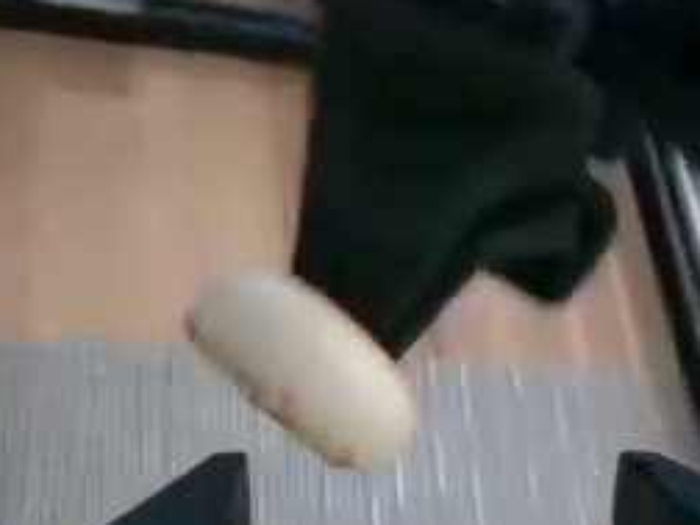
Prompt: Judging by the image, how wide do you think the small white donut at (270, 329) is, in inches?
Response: 0.9 inches

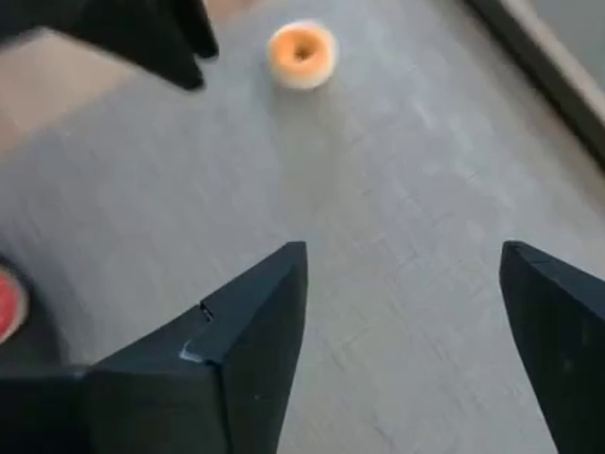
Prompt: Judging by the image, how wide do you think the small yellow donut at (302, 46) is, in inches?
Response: 1.8 inches

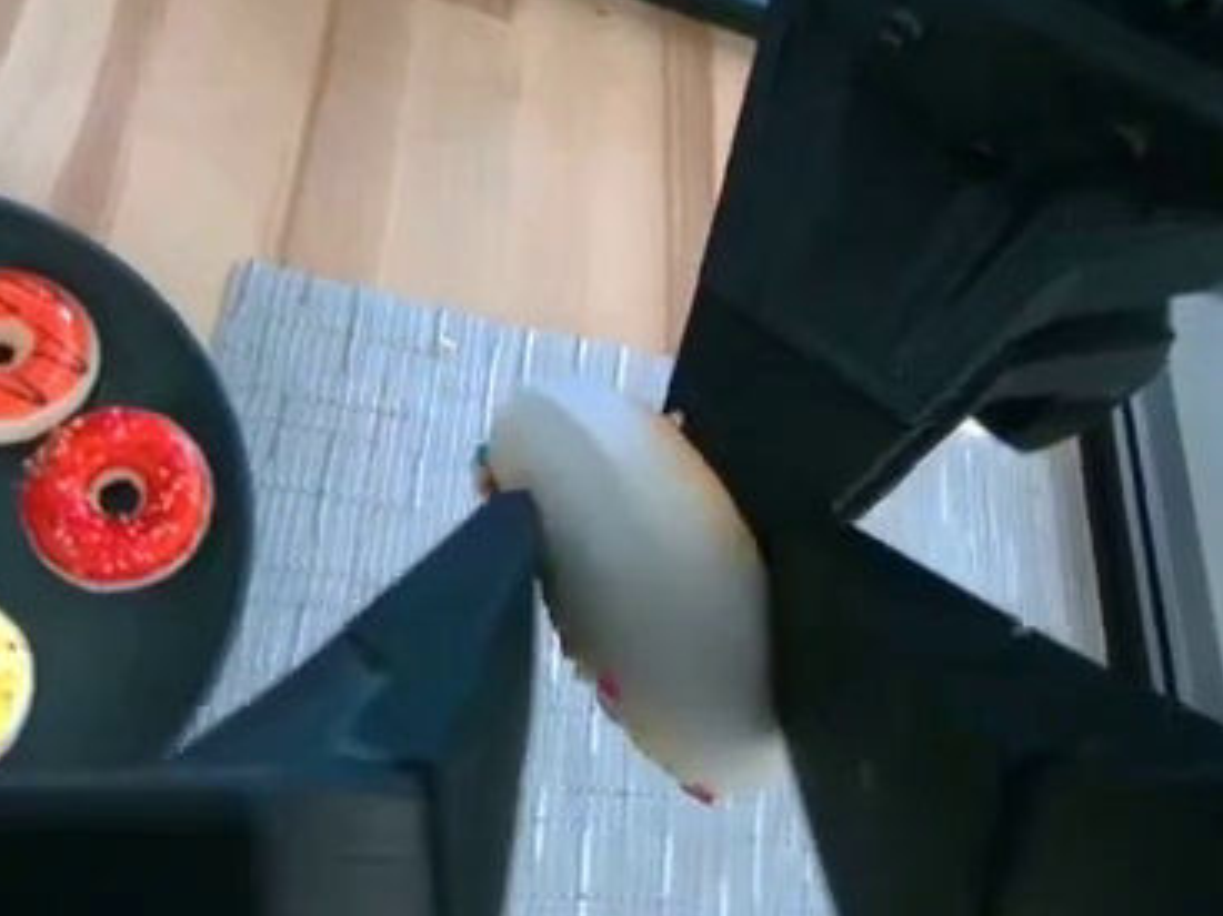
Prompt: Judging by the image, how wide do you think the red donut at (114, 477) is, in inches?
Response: 1.9 inches

